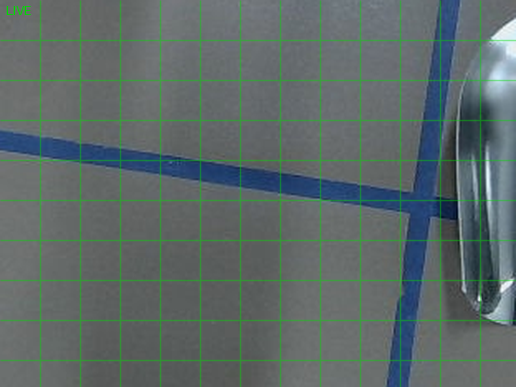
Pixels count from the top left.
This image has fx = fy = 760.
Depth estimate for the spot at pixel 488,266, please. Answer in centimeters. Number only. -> 34.3
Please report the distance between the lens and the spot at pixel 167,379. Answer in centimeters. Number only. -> 36.8
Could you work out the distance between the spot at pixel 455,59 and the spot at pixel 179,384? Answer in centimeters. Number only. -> 20.6
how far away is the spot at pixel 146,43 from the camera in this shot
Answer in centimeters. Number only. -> 38.2
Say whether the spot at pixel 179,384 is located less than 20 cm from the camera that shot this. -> no
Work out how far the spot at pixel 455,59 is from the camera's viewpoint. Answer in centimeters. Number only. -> 37.4
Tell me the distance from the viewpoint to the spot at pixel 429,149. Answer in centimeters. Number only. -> 37.0
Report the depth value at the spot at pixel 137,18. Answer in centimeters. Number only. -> 38.3
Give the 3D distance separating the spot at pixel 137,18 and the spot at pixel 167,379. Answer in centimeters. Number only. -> 17.8
